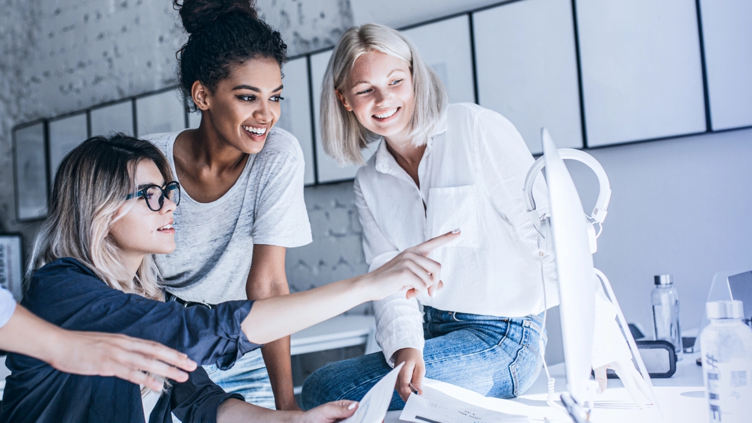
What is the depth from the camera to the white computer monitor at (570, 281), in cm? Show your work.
Edges: (551, 138), (579, 402)
Real size parallel to the image plane ≈ 35.8 cm
Size in the image = sqrt((579 - 551)^2 + (402 - 138)^2) = 265 px
Focal length ≈ 660 px
Depth = focal length * real size / size in the image = 660 * 35.8 / 265 = 89.2 cm
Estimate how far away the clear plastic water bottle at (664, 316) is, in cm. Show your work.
Edges: (670, 275), (677, 358)
Real size parallel to the image plane ≈ 22.7 cm
Size in the image = sqrt((677 - 670)^2 + (358 - 275)^2) = 83 px
Depth = focal length * real size / size in the image = 660 * 22.7 / 83 = 180.5 cm
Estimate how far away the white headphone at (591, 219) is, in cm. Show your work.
Edges: (531, 166), (606, 215)
Real size parallel to the image plane ≈ 15.0 cm
Size in the image = sqrt((606 - 531)^2 + (215 - 166)^2) = 90 px
Depth = focal length * real size / size in the image = 660 * 15.0 / 90 = 110.0 cm
